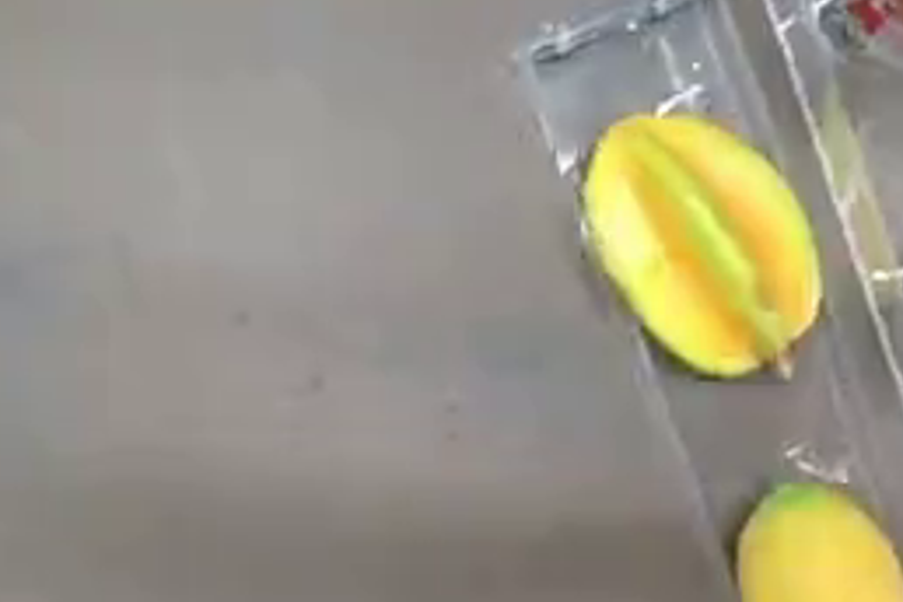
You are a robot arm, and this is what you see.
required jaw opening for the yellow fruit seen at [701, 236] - 7.0 centimeters
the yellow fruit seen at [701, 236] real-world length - 10.0 centimeters
